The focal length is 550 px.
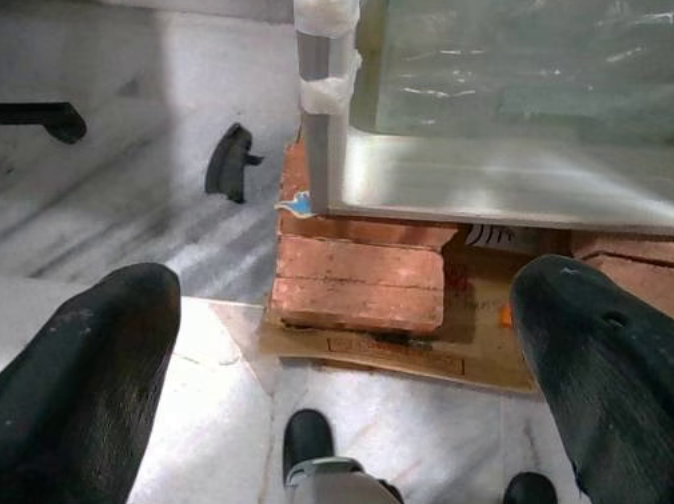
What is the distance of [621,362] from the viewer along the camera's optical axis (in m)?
0.068

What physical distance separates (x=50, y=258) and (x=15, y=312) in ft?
0.287

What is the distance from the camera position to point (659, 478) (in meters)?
0.064

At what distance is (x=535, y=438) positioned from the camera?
691 millimetres

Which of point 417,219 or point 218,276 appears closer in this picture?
point 417,219

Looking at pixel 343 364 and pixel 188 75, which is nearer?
pixel 343 364

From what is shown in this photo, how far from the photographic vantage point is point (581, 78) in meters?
0.465

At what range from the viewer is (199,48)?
2.809 ft

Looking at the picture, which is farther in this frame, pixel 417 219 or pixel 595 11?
pixel 417 219

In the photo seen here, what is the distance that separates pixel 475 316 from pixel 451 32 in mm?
412

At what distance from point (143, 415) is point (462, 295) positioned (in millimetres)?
684

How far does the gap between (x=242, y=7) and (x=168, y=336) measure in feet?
2.858

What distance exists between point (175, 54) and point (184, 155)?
0.179m

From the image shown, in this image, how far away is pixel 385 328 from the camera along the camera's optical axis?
0.680 metres

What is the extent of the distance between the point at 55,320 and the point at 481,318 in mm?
699

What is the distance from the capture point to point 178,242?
2.505 feet

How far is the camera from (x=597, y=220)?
0.533 metres

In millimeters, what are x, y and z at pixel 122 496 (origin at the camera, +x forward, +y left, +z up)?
(76, 31, -35)

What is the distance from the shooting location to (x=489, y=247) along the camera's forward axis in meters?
0.754

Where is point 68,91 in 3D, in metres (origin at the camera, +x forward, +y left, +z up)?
(0.842, 0.421, 0.252)

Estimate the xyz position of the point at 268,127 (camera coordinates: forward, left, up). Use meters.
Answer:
(0.816, 0.102, 0.187)

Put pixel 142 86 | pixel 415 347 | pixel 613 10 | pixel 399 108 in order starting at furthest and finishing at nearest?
pixel 142 86 > pixel 415 347 > pixel 399 108 > pixel 613 10

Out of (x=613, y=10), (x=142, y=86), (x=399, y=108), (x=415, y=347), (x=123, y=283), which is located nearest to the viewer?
(x=123, y=283)
